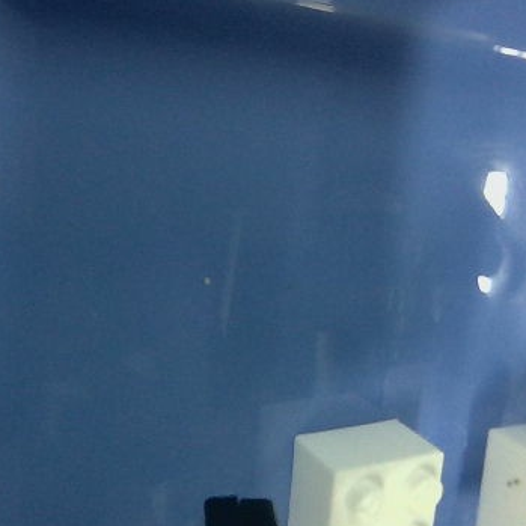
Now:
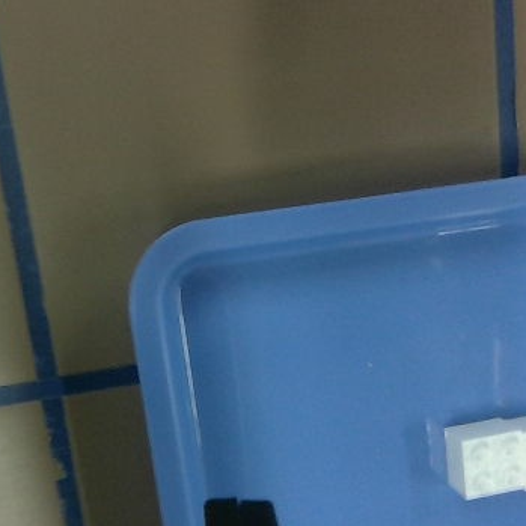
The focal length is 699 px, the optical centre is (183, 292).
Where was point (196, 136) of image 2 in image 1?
out of view
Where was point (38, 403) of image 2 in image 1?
out of view
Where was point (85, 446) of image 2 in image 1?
out of view
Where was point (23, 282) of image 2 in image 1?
out of view
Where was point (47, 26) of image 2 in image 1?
out of view
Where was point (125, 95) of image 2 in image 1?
out of view
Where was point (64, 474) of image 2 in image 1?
out of view
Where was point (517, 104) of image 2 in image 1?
out of view
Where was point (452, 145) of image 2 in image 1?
out of view
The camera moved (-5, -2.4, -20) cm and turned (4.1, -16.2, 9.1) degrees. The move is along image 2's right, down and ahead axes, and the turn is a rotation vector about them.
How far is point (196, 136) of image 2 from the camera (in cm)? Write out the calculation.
In image 1: out of view, so can't triangulate
Depth: about 32.5 cm
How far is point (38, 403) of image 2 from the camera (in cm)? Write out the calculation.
In image 1: out of view, so can't triangulate
Depth: about 33.6 cm
